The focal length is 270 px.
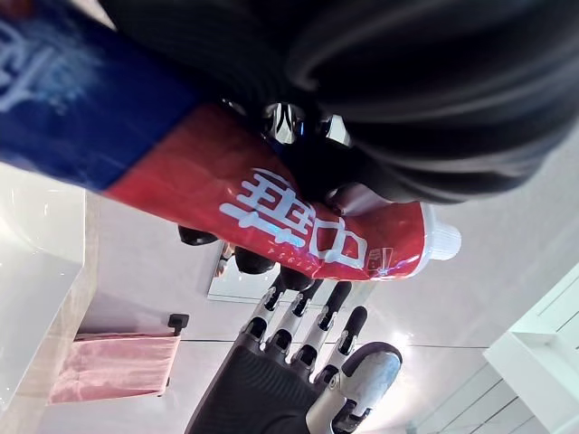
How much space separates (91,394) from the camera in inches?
30.81

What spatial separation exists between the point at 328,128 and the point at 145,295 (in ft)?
2.491

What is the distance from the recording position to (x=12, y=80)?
0.050 metres

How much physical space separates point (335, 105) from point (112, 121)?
5.0 centimetres

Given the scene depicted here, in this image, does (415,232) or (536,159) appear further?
(415,232)

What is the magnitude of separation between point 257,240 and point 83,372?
3.158ft

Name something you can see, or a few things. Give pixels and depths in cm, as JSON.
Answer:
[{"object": "tube", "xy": [298, 217], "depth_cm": 9.0}]

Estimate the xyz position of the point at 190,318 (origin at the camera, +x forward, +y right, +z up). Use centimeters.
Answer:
(78.8, -31.3, -26.9)

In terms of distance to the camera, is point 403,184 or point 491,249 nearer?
point 403,184

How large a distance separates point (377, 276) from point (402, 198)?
0.039 metres

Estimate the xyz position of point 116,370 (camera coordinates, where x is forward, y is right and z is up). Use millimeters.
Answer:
(777, -523, -414)

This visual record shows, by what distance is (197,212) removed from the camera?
0.073m

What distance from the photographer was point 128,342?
0.747 m

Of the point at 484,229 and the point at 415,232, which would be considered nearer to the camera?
the point at 415,232

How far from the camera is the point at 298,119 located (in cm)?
9.1

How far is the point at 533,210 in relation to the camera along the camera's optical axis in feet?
3.229

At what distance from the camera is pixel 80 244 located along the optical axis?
49.6cm

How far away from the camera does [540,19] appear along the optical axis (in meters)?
0.035
